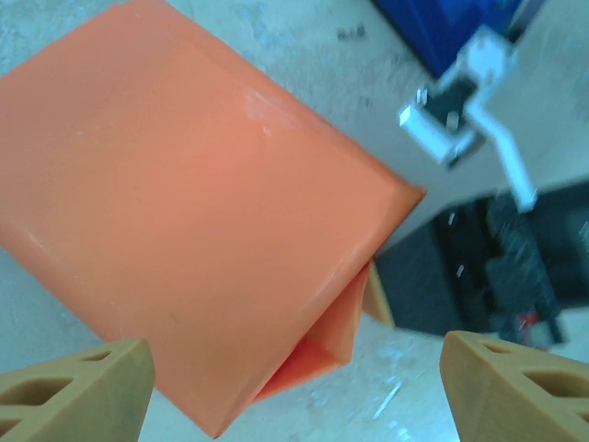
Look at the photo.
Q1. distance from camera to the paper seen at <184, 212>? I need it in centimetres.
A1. Around 17.3 cm.

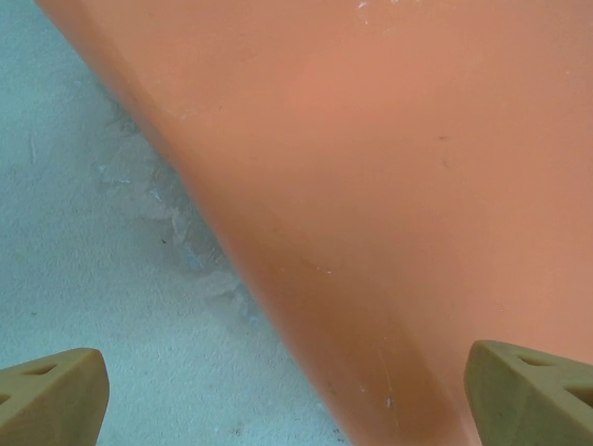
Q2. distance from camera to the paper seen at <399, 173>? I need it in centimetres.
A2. Around 12.0 cm.

